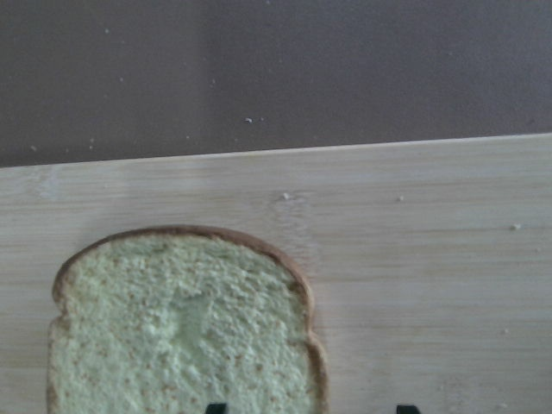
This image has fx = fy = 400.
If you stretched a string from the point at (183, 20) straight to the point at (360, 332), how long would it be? 161 mm
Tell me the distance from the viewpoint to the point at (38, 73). 196 mm
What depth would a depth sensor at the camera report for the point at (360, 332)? 164 mm
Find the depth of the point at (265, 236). 168 mm
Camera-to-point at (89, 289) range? 158 mm
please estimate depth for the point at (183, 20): 186 mm
